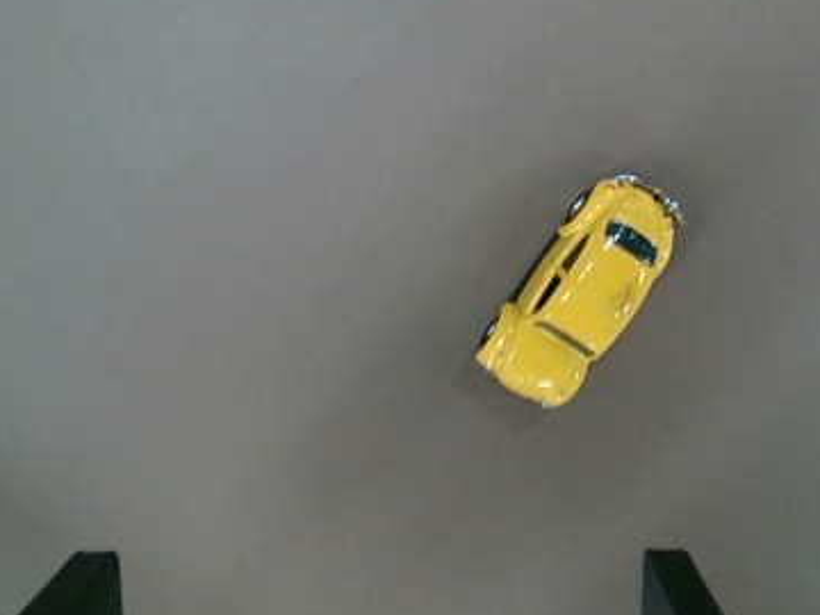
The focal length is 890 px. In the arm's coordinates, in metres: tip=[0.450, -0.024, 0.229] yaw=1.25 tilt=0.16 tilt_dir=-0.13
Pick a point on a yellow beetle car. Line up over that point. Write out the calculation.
Yellow beetle car: pixel (586, 285)
Where the gripper would land: (399, 245)
Error right in the image ≈ 0.077 m
Error up in the image ≈ -0.011 m
Image right, in the arm's axes = (cos(yaw), sin(yaw)) = (cos(1.25), sin(1.25)) = (0.315, 0.949)
Image up, in the arm's axes = (-sin(yaw), cos(yaw)) = (-0.949, 0.315)
Move = error right * image right + error up * image up = 0.077 * (0.315, 0.949) + (-0.011) * (-0.949, 0.315) = (0.035, 0.070) m
New position = tip + move = (0.450, -0.024) + (0.035, 0.070) = (0.485, 0.046) m
Distance to move = sqrt(0.035^2 + 0.070^2) = 0.078 m
Lined up before moving (within 0.02 m)? 0.078 >= 0.02, so no
